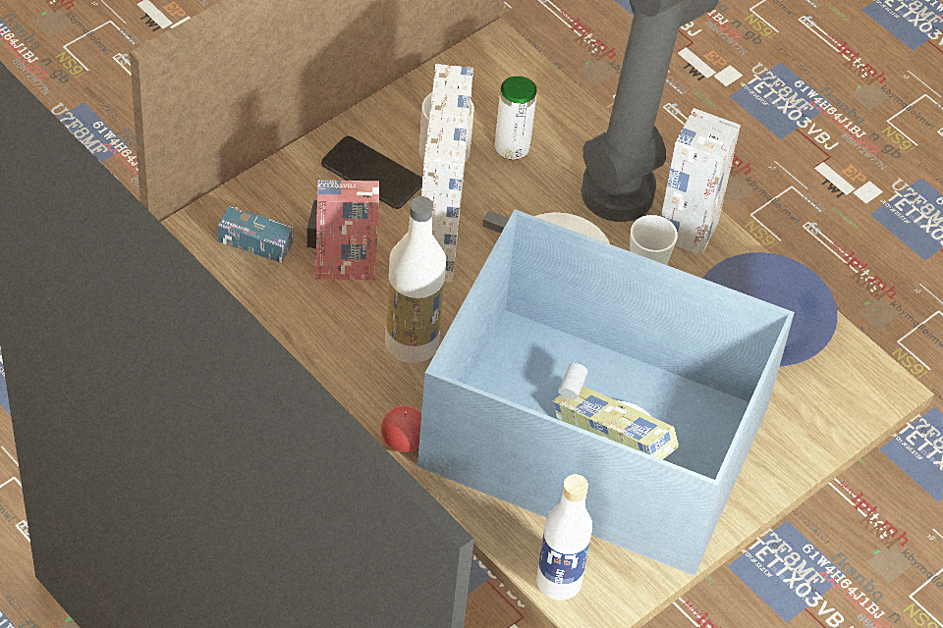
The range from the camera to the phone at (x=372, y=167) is 12.0 ft.
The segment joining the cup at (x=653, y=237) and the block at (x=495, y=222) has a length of 0.8 ft.
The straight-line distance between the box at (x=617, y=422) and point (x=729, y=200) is 4.5 ft.
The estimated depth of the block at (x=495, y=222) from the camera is 11.8 ft.
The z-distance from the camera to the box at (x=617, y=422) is 10.8 ft.
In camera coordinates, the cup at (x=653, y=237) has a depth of 11.6 ft.
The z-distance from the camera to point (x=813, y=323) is 11.6 ft.
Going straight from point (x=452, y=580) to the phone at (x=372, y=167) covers 3.6 ft.
